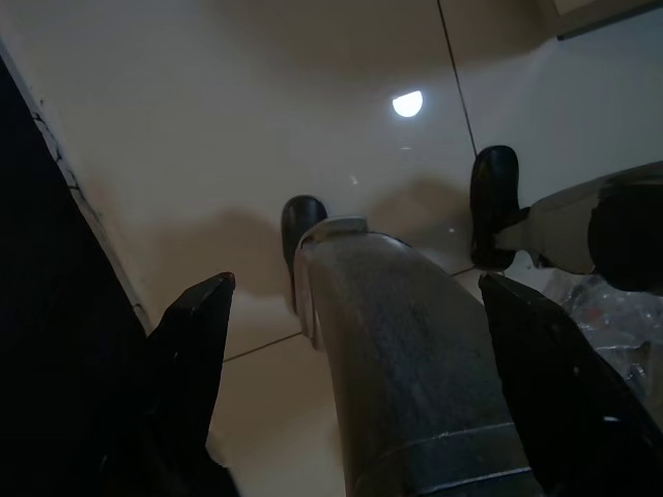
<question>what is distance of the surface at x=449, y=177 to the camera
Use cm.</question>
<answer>roughly 60.3 centimetres</answer>
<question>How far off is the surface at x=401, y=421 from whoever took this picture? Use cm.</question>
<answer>roughly 11.4 centimetres</answer>
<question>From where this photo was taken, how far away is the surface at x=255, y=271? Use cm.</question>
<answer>roughly 60.4 centimetres</answer>
